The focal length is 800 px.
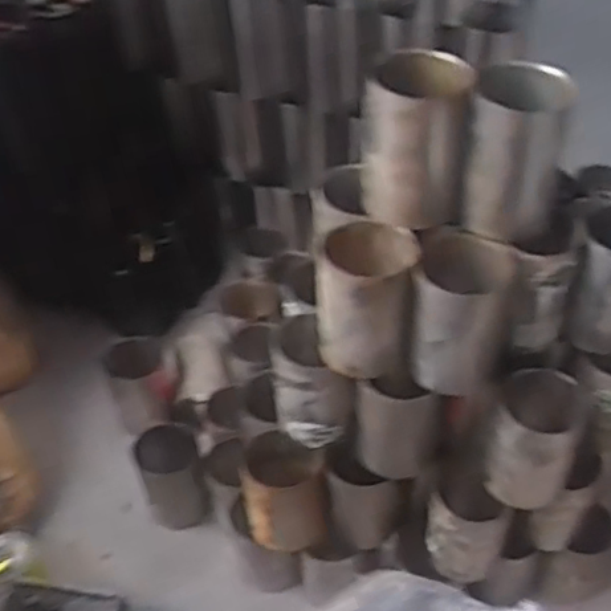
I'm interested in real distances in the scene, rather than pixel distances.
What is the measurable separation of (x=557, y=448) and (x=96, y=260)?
83.3 cm

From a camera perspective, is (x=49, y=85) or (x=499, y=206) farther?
(x=49, y=85)

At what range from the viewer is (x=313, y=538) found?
0.969m

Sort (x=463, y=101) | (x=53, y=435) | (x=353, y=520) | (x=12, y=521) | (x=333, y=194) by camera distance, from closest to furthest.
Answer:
(x=463, y=101)
(x=333, y=194)
(x=353, y=520)
(x=12, y=521)
(x=53, y=435)

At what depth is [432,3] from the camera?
125.7 centimetres

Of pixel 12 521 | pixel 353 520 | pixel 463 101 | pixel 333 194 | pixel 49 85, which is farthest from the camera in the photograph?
pixel 49 85

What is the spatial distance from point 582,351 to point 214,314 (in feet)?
2.194

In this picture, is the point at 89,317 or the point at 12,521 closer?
the point at 12,521

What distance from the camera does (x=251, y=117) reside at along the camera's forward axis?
1478 mm

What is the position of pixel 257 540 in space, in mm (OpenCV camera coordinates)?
(-60, 293, 982)

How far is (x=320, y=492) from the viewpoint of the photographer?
937 millimetres

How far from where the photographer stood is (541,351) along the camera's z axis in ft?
2.866

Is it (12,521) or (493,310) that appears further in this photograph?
(12,521)

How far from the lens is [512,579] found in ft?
3.306

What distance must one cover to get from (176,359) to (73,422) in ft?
0.626

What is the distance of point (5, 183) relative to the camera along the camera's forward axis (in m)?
1.315

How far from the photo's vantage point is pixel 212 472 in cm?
108.2

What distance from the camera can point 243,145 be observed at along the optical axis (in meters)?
1.514

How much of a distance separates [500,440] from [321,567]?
0.985 feet

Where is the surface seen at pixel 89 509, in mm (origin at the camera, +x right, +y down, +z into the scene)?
(-323, 313, 1233)

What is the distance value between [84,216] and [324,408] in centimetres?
61.0

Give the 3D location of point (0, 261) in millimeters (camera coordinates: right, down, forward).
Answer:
(-473, -55, 1389)

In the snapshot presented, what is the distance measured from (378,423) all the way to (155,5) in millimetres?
867
